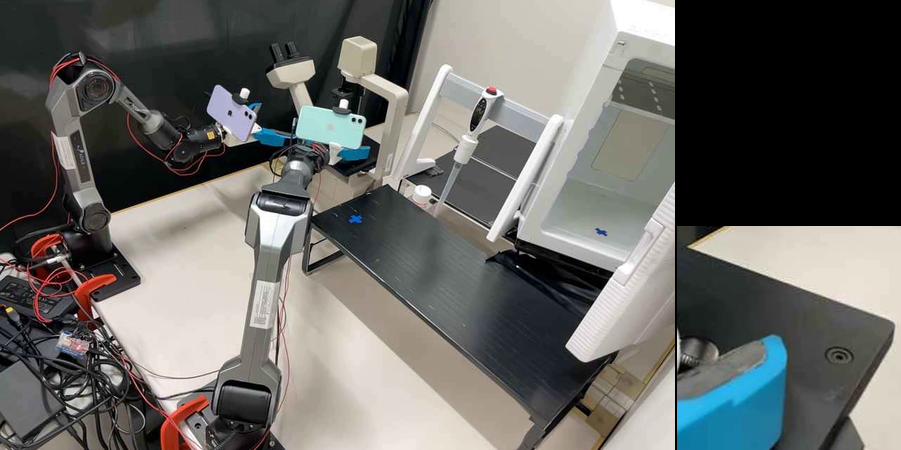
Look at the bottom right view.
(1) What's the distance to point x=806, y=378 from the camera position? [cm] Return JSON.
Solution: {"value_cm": 20.4}
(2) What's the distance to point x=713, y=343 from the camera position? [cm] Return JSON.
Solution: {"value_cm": 21.4}
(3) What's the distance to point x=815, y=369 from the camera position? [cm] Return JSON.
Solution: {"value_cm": 20.8}
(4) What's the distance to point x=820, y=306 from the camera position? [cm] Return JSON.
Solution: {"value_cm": 23.9}
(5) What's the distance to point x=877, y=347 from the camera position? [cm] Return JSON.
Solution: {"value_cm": 21.9}
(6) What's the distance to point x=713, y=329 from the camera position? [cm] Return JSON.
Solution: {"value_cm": 22.1}
